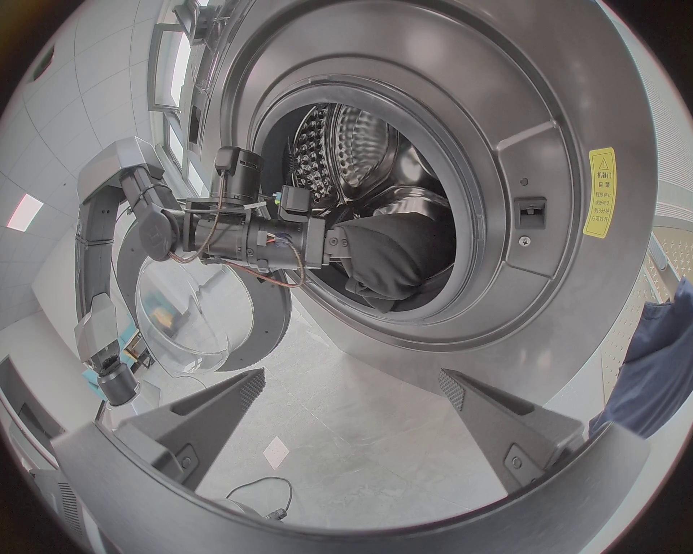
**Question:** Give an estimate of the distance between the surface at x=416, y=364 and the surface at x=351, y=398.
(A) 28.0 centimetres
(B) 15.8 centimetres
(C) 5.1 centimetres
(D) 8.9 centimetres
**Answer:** A

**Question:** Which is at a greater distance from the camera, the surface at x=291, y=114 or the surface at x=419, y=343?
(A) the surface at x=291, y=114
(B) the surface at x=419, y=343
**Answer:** B

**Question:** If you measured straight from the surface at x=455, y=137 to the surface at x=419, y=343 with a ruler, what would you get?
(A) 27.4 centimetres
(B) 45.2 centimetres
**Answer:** A

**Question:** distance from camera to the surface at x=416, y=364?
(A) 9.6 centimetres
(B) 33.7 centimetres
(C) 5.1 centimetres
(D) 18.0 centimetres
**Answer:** B

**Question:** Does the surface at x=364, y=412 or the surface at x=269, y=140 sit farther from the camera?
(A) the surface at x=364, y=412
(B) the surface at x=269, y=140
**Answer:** A

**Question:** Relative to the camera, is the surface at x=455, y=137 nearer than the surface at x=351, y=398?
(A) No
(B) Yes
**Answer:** B

